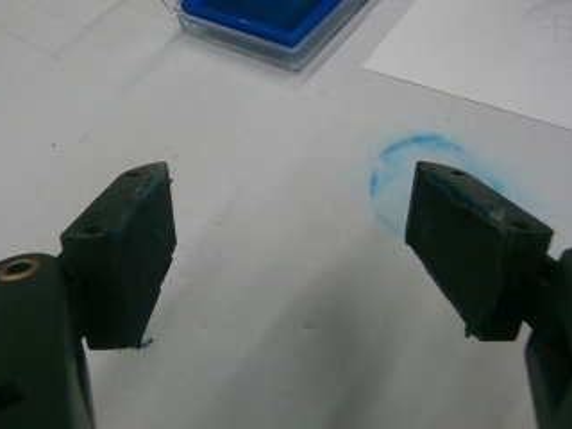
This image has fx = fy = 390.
Depth check: which is nearer the camera, the surface at column 143, row 195 or the surface at column 267, row 360? Reply in plain English.
The surface at column 143, row 195 is nearer.
Answer this for the image: the surface at column 172, row 106 closer to the camera than the surface at column 127, row 27? Reply YES or NO.
YES
Is the surface at column 42, row 344 nearer the camera than the surface at column 471, row 226, or is it the reverse? Reply in plain English.
The closer one is the surface at column 42, row 344.
Using depth, how far is the surface at column 42, row 344 from the surface at column 263, row 143? Reply in plain English.
My estimate is 13.0 centimeters.
Give me the depth of the surface at column 263, row 143. Reply in plain English.
Around 17.3 centimeters.
How far is the surface at column 143, row 195 away from the surface at column 471, row 226? Reply in plain English.
Around 7.1 centimeters, point to point.
